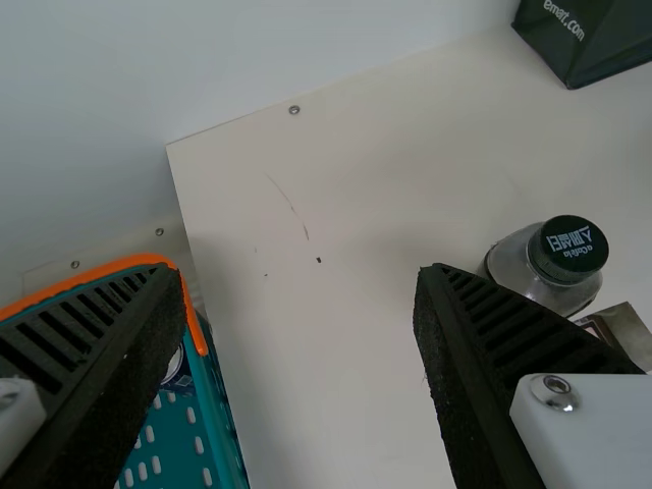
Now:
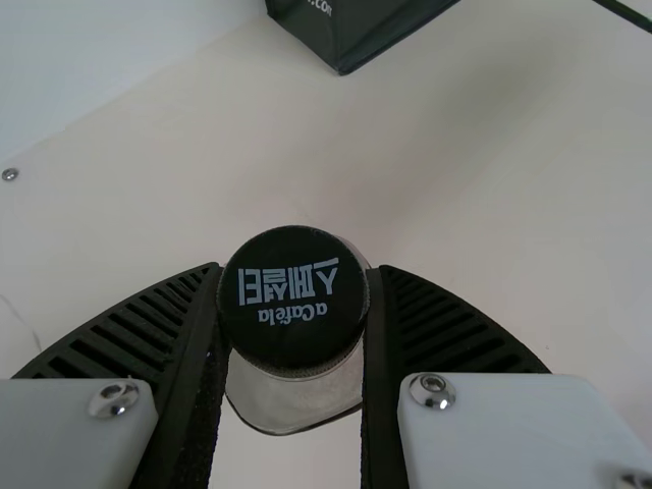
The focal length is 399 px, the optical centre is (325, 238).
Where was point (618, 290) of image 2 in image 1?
out of view
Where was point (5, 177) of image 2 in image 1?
[291, 111]
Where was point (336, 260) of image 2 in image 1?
moved
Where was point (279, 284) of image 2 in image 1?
moved
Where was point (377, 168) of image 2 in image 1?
[588, 172]
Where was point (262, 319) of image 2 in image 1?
moved
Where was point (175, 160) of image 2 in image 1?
[420, 127]
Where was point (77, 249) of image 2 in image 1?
[339, 175]
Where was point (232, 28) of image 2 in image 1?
[479, 31]
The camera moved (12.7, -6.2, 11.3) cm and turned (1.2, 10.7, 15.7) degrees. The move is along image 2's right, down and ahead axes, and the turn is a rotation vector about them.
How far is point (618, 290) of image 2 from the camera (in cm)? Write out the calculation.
Same point in image 1: out of view, so can't triangulate
Estimated depth ≈ 30.8 cm
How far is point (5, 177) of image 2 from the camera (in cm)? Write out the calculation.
Same point in image 1: (291, 111)
Lens distortion: small
Corrected for the turn = (291, 111) rotated by (-1.2, -10.7, -15.7) degrees = (181, 140)
Parallax in x = 181 - 5 = 176 px
Pixels from centre = 181 - 325 = -144 px
Depth = (focal length × move right - pixels from centre × move ahead) / parallax = (399 × 12.7 - (-144) × 11.3) / 176 = (5067.3 - (-1627.2)) / 176 = 6694.5 / 176 = 38.0 cm
